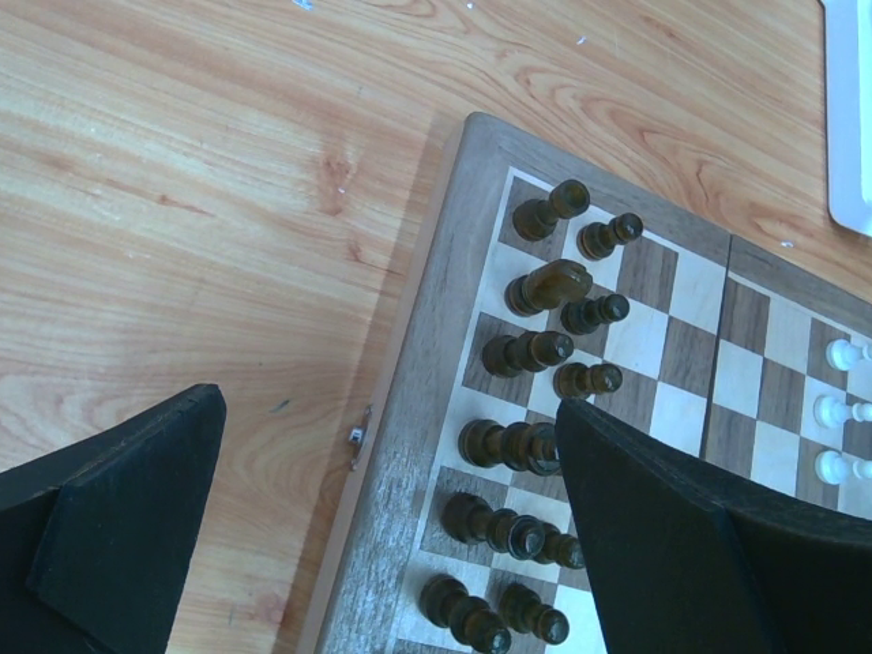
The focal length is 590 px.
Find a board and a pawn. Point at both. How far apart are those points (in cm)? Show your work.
Board: at (715, 346), depth ≈ 26.6 cm
Pawn: at (604, 235), depth ≈ 23.6 cm
Gap in the image plane ≈ 7.8 cm
Depth gap = 26.6 - 23.6 = 3.0 cm
Total distance = sqrt(gap in the image plane^2 + depth gap^2) = sqrt(7.8^2 + 3.0^2) = 8.4 cm
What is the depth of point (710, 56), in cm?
33.0
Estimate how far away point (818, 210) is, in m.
0.343
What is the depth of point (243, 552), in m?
0.212
